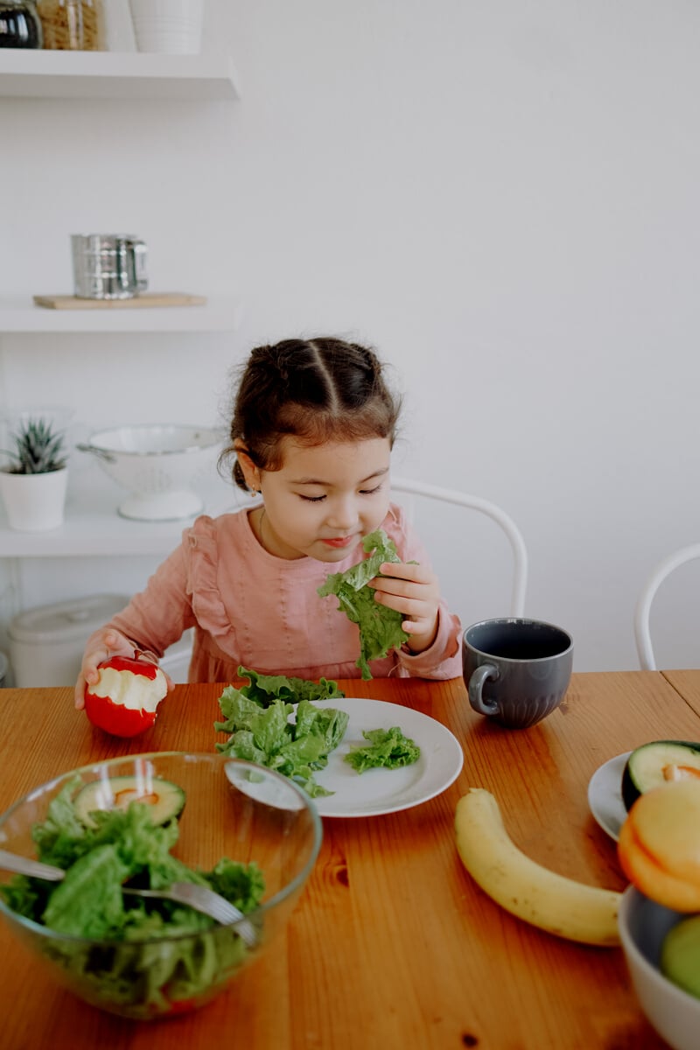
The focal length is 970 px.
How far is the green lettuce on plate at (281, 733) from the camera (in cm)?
97.8
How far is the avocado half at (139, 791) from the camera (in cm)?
81.1
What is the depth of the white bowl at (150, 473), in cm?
216.8
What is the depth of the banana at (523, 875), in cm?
75.3
